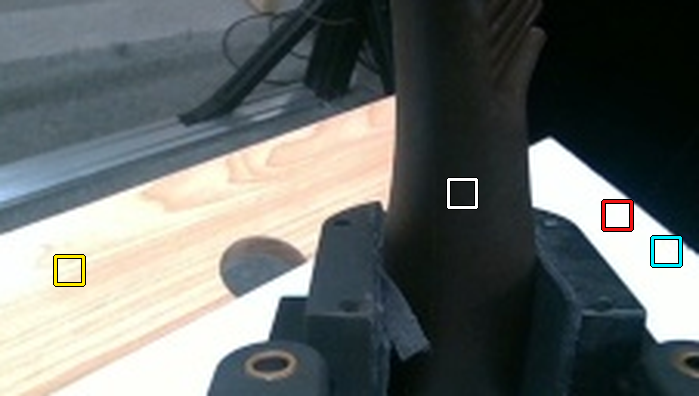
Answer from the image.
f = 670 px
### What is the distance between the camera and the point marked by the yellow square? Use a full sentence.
The camera is separated from the point marked by the yellow square by 0.33 meters.

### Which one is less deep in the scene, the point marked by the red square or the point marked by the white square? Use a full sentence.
Out of the point marked by the red square and the point marked by the white square, closest to the camera is the point marked by the white square.

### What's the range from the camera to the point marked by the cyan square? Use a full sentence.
The point marked by the cyan square sits 0.43 meters from the camera.

